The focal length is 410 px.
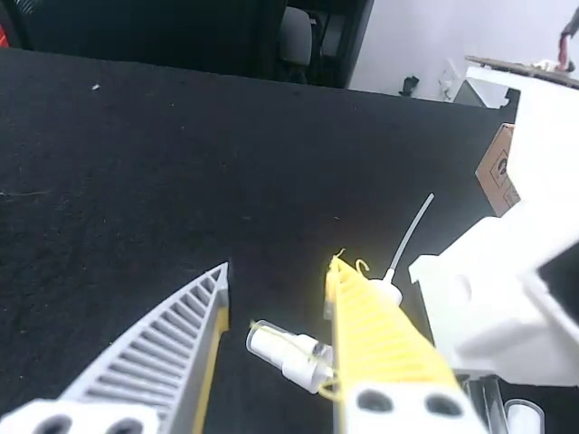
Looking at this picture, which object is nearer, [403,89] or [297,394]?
[297,394]

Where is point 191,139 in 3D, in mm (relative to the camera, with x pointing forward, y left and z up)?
(388, 80, 67)

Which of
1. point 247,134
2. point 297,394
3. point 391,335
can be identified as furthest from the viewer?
point 247,134

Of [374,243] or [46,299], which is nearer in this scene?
[46,299]

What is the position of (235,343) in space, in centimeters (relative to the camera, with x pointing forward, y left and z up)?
(23.6, 2.4, -7.5)

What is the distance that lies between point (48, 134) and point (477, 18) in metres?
1.614

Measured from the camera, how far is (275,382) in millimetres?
219

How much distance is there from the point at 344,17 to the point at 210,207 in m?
1.587

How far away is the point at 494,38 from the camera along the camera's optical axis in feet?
4.629

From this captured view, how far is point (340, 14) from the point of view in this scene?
1.658 metres

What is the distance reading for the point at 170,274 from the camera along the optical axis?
0.268 meters

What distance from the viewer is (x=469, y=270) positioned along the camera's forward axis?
0.400 feet

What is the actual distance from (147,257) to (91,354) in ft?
0.235

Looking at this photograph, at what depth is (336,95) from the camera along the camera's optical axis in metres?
0.492

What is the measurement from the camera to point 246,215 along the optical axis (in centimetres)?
31.9

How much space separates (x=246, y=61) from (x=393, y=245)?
491 millimetres

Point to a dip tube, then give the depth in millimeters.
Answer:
[406,239], 323 millimeters

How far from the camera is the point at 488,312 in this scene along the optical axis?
110 mm
